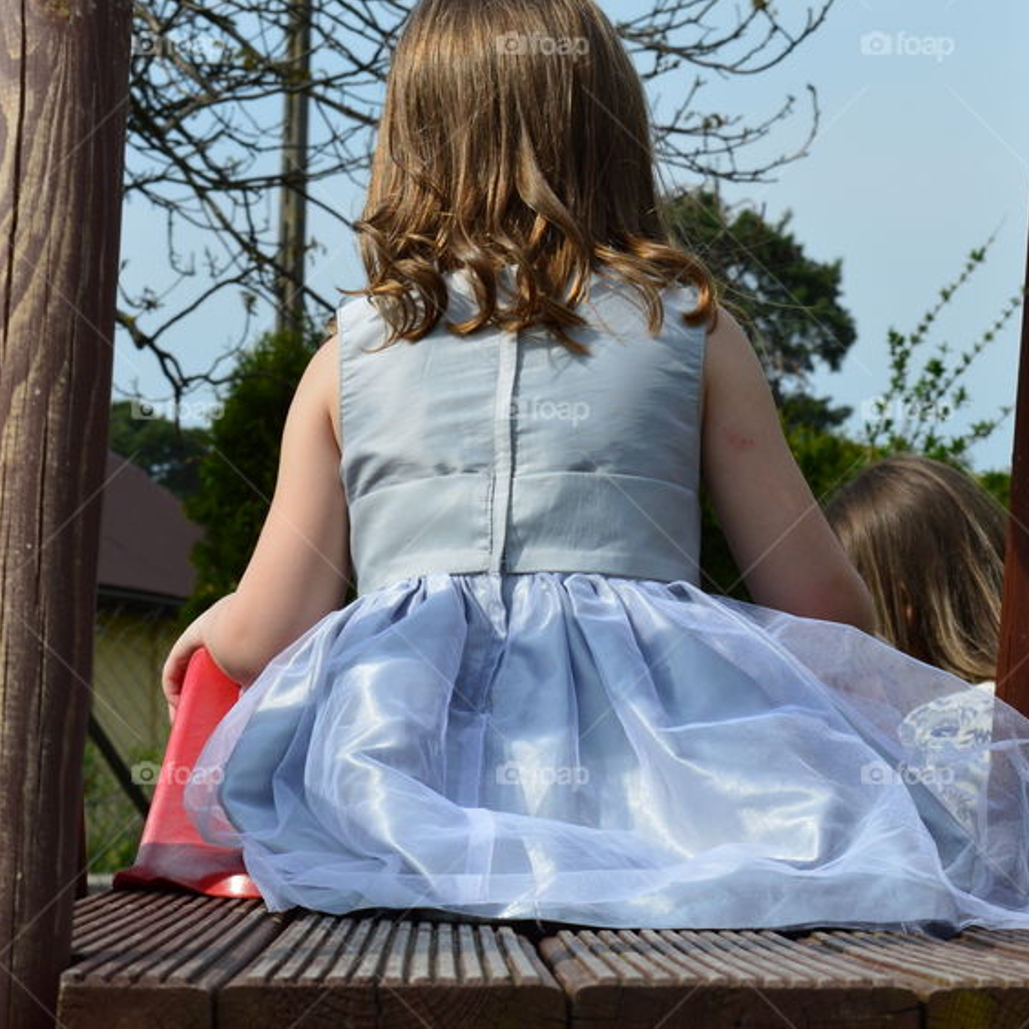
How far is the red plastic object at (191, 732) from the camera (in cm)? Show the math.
Edge pixels: (202, 647), (166, 885)
Physical span ≈ 23.9 cm
Span in the image = √((202 − 166)² + (885 − 647)²) = 241 px
Focal length ≈ 1780 px
Depth = focal length × physical span / span in the image = 1780 × 23.9 / 241 = 176.5 cm
